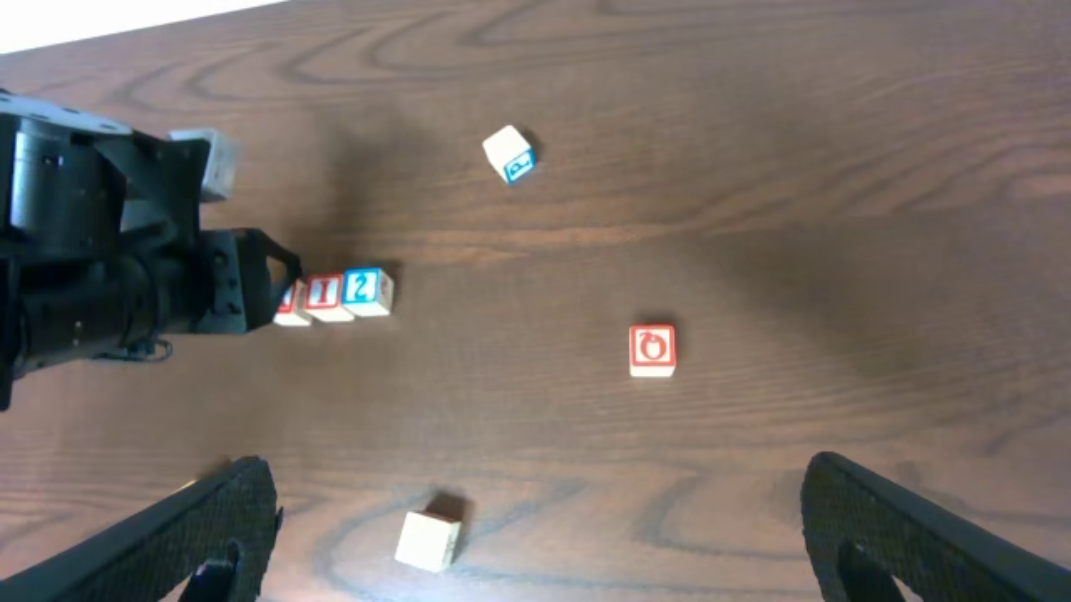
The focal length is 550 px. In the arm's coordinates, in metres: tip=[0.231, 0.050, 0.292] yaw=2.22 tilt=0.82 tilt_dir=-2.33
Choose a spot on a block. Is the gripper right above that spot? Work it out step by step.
Block: pixel (653, 340)
Spot straight below the gripper: (606, 510)
Offset right in the image ≈ 0.039 m
Offset up in the image ≈ 0.111 m
Image right, in the arm's axes = (cos(yaw), sin(yaw)) = (cos(2.22), sin(2.22)) = (-0.605, 0.797)
Image up, in the arm's axes = (-sin(yaw), cos(yaw)) = (-0.797, -0.605)
Move = offset right × image right + offset up × image up = 0.039 × (-0.605, 0.797) + 0.111 × (-0.797, -0.605) = (-0.112, -0.036) m
Target = tip + move = (0.231, 0.050) + (-0.112, -0.036) = (0.119, 0.014) m
Length of the move = √((-0.112)² + (-0.036)²) = 0.118 m
Lined up (within 0.02 m)? 0.118 ≥ 0.02, so no
